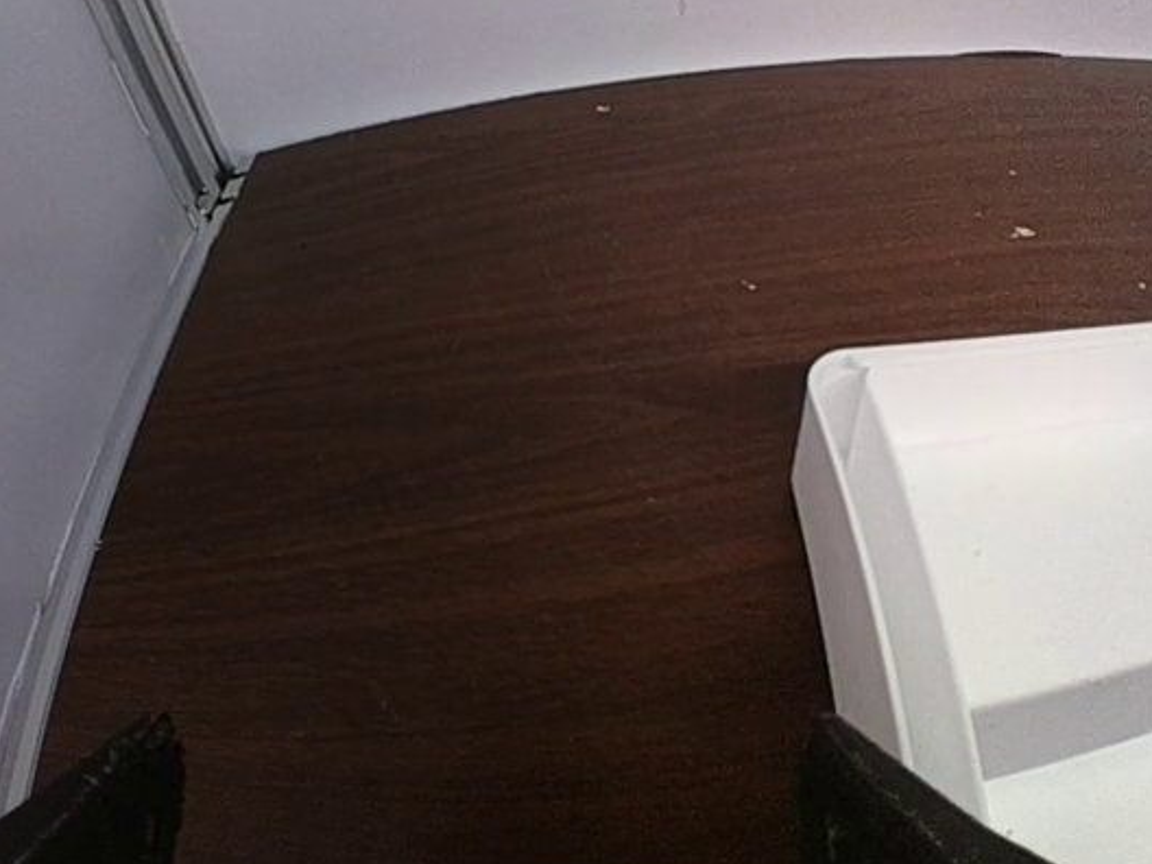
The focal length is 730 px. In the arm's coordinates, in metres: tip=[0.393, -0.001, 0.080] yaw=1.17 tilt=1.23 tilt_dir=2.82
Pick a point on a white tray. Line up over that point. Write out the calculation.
White tray: pixel (980, 474)
Going straight down, the gripper lands at: (553, 844)
Error right in the picture ≈ 0.127 m
Error up in the picture ≈ 0.078 m
Picture right, in the arm's axes = (cos(yaw), sin(yaw)) = (cos(1.17), sin(1.17)) = (0.390, 0.921)
Picture up, in the arm's axes = (-sin(yaw), cos(yaw)) = (-0.921, 0.390)
Move = error right * picture right + error up * picture up = 0.127 * (0.390, 0.921) + 0.078 * (-0.921, 0.390) = (-0.022, 0.147) m
Goal = tip + move = (0.393, -0.001) + (-0.022, 0.147) = (0.371, 0.146) m
Distance to move = sqrt((-0.022)^2 + 0.147^2) = 0.149 m
Lined up before moving (within 0.02 m)? 0.149 >= 0.02, so no
